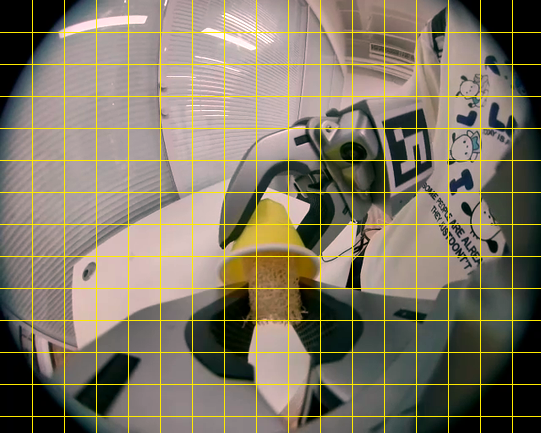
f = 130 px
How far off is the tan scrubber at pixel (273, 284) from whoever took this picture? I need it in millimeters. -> 69
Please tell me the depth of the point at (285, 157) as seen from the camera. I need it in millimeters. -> 99
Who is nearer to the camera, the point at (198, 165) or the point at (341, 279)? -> point at (341, 279)
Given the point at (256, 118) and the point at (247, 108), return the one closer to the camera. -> point at (247, 108)
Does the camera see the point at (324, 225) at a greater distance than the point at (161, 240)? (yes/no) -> no
